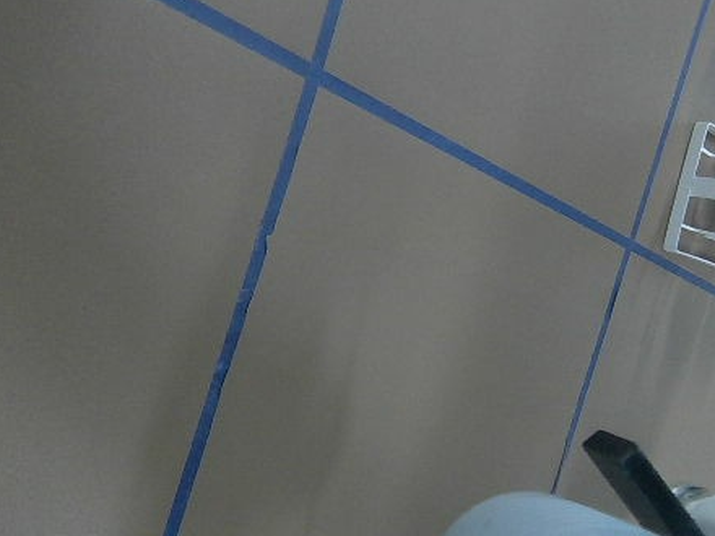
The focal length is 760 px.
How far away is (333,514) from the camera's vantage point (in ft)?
1.745

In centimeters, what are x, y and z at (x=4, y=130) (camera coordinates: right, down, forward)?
(-16.4, -6.3, 36.0)

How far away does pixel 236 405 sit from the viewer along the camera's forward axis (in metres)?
0.465

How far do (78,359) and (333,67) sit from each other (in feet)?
0.742

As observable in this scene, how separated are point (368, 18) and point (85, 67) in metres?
0.181

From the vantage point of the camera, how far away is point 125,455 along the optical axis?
16.71 inches

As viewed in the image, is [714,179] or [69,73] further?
[714,179]

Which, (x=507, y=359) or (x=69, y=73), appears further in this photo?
(x=507, y=359)

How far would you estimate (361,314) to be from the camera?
1.694 ft

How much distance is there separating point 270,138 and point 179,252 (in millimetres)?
86

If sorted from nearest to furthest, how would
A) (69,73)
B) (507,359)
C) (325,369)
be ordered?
1. (69,73)
2. (325,369)
3. (507,359)

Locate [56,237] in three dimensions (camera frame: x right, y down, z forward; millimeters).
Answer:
(-150, -15, 382)

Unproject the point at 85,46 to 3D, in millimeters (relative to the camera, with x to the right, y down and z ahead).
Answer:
(-132, -107, 376)

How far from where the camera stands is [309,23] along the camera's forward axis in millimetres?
453

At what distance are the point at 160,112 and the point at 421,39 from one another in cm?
19.2

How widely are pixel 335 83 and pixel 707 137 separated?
473 mm

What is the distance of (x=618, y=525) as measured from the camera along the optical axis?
21.3 centimetres

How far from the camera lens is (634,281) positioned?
2.393 feet

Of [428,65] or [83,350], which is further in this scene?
[428,65]

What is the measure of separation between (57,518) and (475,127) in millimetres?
374

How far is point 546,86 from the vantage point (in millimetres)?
596

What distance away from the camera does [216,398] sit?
1.492 ft

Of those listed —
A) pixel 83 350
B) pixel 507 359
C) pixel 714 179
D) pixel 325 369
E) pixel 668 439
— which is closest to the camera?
pixel 83 350
